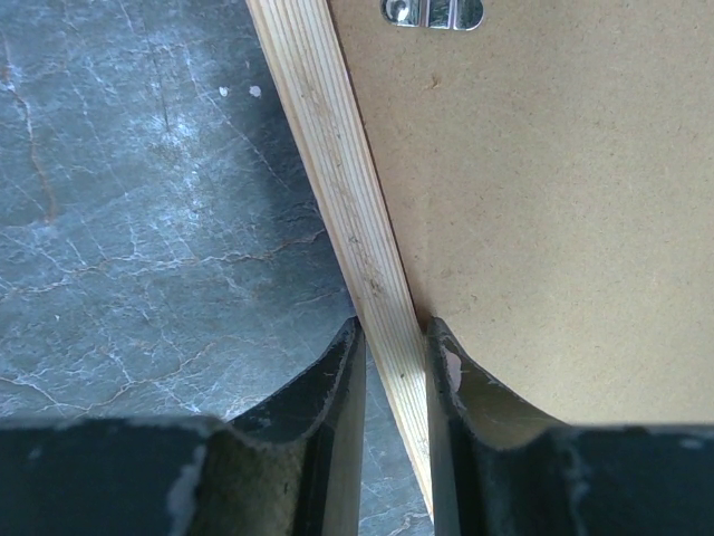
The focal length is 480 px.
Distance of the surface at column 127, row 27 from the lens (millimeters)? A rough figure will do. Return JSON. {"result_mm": 112}
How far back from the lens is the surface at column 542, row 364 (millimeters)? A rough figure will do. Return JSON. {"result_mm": 170}
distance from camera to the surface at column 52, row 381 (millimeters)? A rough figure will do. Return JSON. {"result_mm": 153}
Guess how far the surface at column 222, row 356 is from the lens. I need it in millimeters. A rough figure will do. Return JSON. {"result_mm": 156}
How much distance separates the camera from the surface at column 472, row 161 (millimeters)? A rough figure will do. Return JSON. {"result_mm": 132}
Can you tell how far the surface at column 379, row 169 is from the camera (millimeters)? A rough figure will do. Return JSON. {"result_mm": 131}
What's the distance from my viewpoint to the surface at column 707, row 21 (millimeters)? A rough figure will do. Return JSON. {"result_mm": 121}
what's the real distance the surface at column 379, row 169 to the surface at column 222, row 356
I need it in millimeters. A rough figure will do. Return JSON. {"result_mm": 78}
